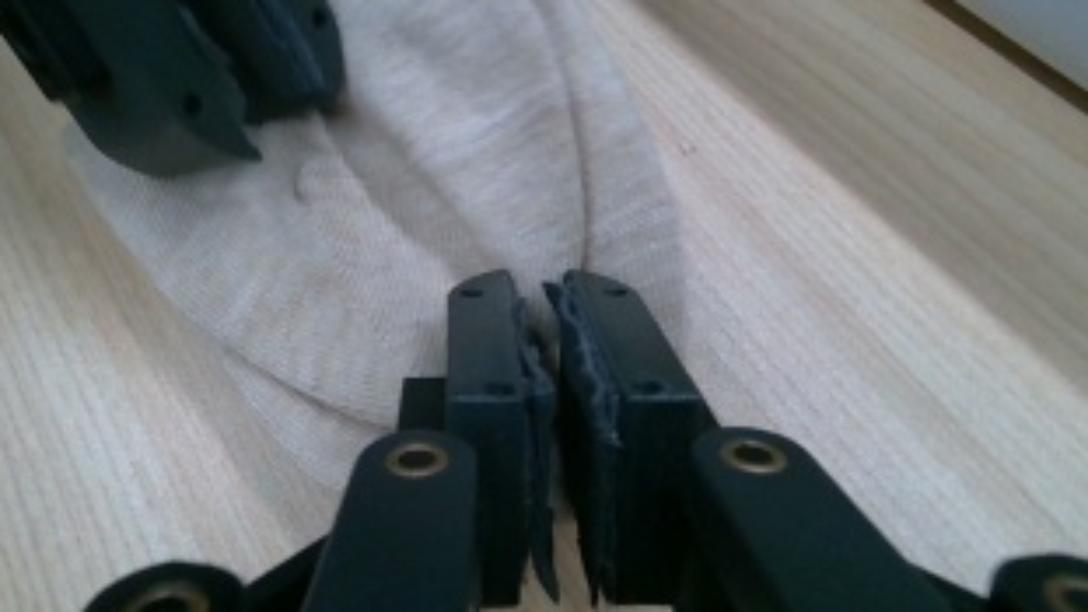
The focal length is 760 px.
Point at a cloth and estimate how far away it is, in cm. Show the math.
Pixel: (481, 169)
Endpoints: (186, 311), (609, 65)
Size in pixels = √((609 - 186)² + (311 - 65)²) = 489 px
True size ≈ 7.5 cm
Depth = focal length × true size / size in pixels = 760 × 7.5 / 489 = 11.7 cm
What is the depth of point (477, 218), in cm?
10.5
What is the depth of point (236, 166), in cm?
12.3
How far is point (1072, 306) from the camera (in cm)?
12.1
